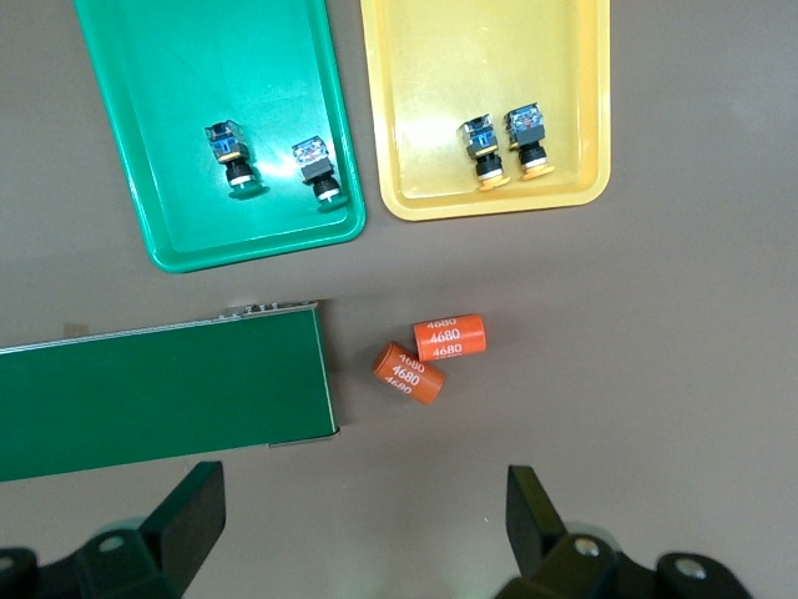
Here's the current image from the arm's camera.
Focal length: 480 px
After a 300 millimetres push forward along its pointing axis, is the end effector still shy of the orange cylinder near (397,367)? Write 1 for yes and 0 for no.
1

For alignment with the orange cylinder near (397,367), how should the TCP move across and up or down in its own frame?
right 9 millimetres; down 67 millimetres

